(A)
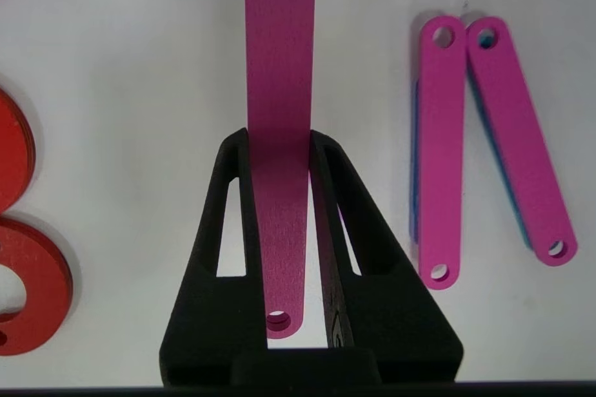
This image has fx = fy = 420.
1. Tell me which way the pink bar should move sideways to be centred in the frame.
left
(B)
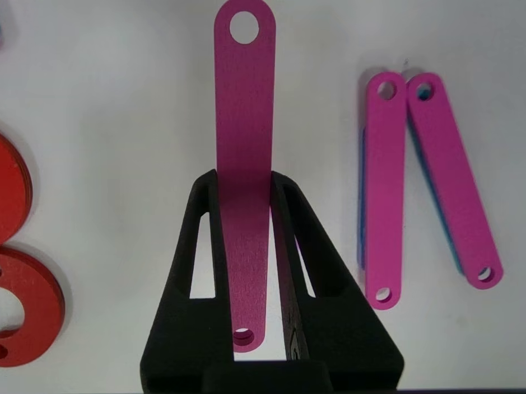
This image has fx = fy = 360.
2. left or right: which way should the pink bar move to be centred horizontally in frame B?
left
